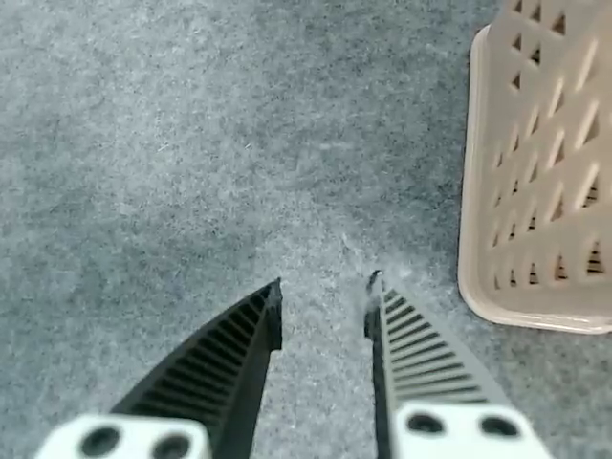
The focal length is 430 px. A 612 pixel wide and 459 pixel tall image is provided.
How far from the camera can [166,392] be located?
0.084 meters

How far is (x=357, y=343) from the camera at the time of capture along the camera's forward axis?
18.9cm

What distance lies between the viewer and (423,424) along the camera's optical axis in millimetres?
76

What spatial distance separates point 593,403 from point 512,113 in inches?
4.86

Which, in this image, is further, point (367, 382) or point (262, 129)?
point (262, 129)

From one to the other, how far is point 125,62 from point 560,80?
0.649 feet

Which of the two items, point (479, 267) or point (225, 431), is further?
point (479, 267)

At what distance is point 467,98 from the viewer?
208 millimetres

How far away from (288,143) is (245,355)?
0.129 meters

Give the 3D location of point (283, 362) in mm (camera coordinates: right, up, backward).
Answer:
(-9, -59, -190)

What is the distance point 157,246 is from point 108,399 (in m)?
0.070

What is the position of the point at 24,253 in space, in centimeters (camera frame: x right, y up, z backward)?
(-13.4, -1.2, -20.7)

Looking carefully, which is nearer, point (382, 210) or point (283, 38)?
point (382, 210)

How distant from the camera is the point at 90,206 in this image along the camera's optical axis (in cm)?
21.0

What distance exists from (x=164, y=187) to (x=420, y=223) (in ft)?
0.401

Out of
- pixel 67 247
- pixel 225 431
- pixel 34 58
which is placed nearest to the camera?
pixel 225 431

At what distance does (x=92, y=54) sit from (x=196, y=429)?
0.719 feet

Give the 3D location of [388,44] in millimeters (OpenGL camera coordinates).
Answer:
(42, 92, -216)

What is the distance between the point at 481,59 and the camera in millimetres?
202

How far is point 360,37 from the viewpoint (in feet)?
0.715

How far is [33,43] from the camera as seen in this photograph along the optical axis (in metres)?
0.230

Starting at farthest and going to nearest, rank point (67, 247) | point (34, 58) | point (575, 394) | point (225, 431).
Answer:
point (34, 58)
point (67, 247)
point (575, 394)
point (225, 431)

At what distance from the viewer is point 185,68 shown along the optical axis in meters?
0.221
